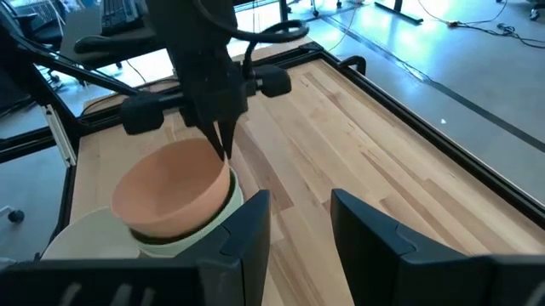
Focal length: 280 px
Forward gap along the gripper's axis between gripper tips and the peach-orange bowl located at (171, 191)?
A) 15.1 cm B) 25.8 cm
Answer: B)
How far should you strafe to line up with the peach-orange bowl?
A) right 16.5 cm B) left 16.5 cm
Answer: B)
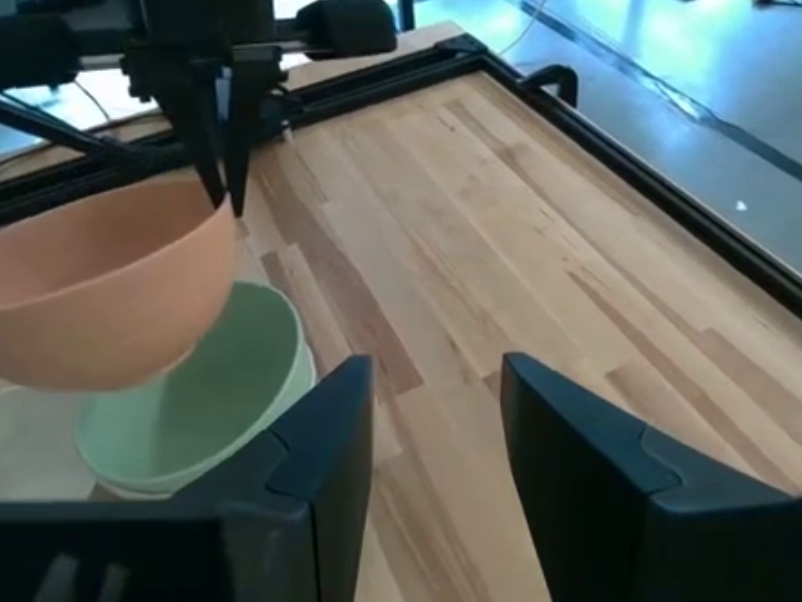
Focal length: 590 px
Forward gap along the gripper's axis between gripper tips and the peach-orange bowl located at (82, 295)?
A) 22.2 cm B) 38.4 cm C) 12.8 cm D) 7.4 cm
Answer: C)
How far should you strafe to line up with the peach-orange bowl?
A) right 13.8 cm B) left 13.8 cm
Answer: B)
